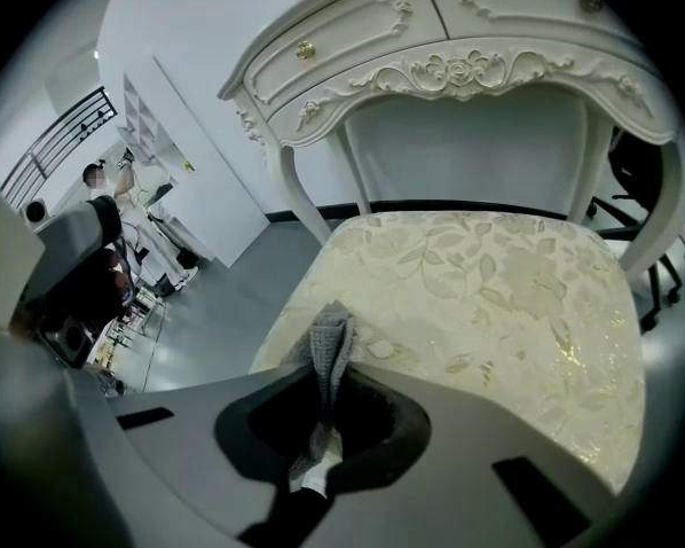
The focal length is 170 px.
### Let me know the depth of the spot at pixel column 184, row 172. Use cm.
It's about 108.7 cm away.

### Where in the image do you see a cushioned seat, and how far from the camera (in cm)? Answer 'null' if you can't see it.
column 483, row 290, 10.3 cm

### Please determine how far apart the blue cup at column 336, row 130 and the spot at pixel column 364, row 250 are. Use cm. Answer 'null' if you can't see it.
null

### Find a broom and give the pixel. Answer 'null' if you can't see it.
null

